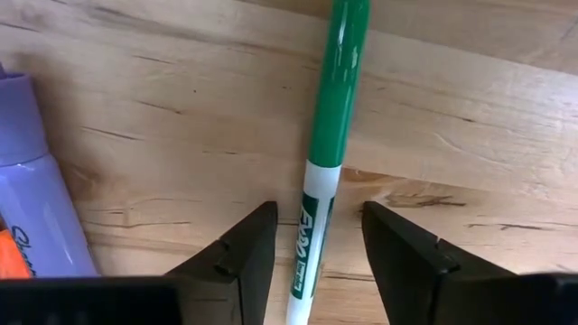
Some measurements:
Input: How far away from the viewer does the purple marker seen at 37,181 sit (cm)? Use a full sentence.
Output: Measured from the camera, the purple marker seen at 37,181 is 8.8 cm away.
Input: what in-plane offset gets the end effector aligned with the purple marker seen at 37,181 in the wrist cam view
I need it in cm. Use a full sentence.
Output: The gripper is lined up with the purple marker seen at 37,181 once it moves 8.9 cm left and 1.9 cm up.
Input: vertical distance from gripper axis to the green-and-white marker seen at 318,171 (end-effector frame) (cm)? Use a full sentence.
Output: In the end effector frame, the vertical misalignment between the approach axis and the green-and-white marker seen at 318,171 is 2.2 cm up.
